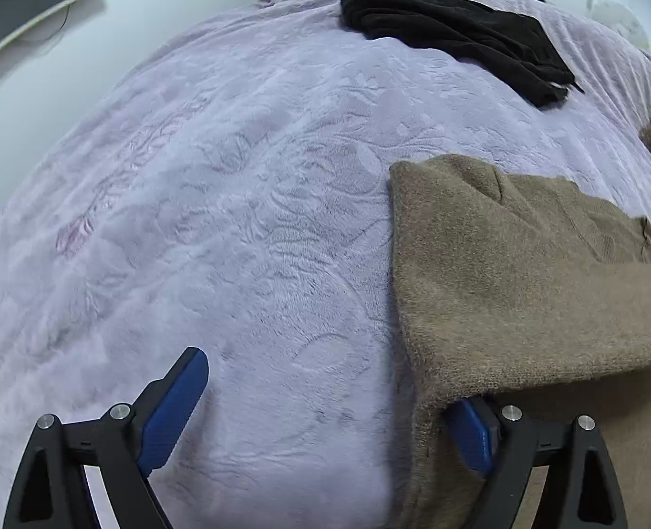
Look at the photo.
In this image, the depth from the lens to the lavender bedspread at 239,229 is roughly 16.5 centimeters.
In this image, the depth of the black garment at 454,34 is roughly 32.6 centimeters.
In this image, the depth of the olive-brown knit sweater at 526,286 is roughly 12.5 centimeters.
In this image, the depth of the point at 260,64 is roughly 29.6 centimeters.
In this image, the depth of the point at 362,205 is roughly 17.3 centimeters.
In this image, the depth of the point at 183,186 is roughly 18.4 centimeters.
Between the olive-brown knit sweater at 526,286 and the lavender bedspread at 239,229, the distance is 16.2 centimeters.
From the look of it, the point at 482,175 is 16.8 centimeters from the camera.
